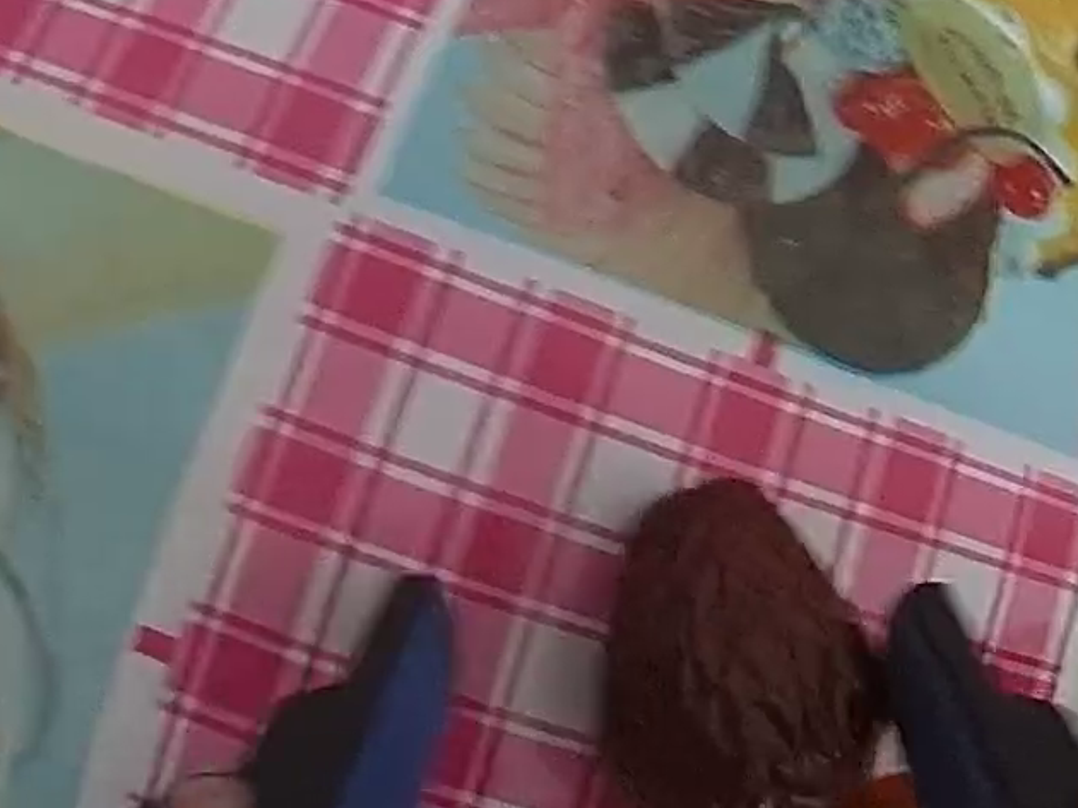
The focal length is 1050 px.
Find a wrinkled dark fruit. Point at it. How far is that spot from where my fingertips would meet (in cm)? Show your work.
Where the fingertips would meet: pixel (655, 597), depth ≈ 13.1 cm
Wrinkled dark fruit: pixel (740, 675), depth ≈ 10.5 cm
Forward = object depth - fingertip depth = 10.5 - 13.1 = -2.6 cm
Right of the fingertips ≈ 0.9 cm
Down from the fingertips ≈ 0.2 cm
Straight-line distance = sqrt(forward^2 + right^2 + down^2) = sqrt((-2.6)^2 + 0.9^2 + 0.2^2) = 2.8 cm
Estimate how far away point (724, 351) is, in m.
0.145
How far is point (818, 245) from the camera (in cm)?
15.3
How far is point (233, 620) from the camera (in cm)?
11.8
